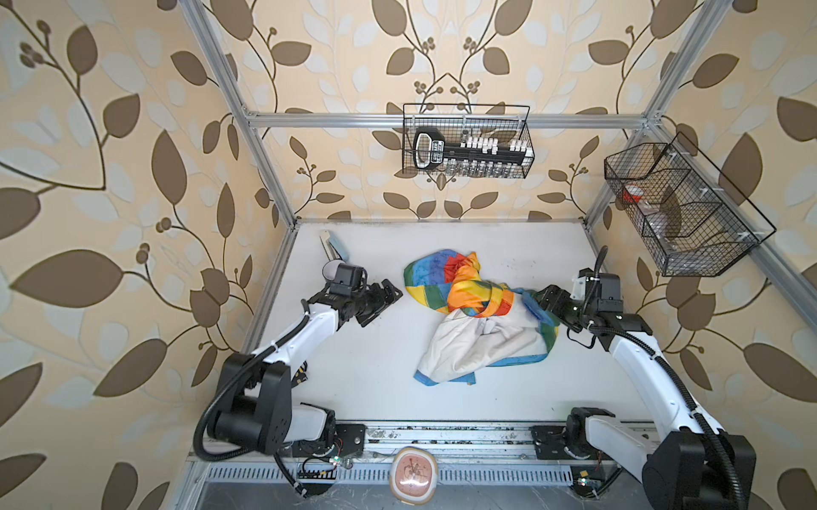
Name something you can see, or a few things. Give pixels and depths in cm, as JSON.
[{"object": "black socket set rail", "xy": [471, 156], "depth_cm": 85.0}]
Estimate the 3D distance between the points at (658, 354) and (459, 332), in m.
0.458
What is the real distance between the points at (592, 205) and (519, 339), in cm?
64.9
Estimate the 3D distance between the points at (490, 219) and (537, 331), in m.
0.504
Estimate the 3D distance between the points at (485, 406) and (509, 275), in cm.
43.0
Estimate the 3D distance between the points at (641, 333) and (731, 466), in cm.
21.0
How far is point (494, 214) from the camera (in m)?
1.244
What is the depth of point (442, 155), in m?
0.865
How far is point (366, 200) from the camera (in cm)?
119.5
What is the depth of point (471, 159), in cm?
86.0
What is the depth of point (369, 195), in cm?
117.1
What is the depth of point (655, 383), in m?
0.470
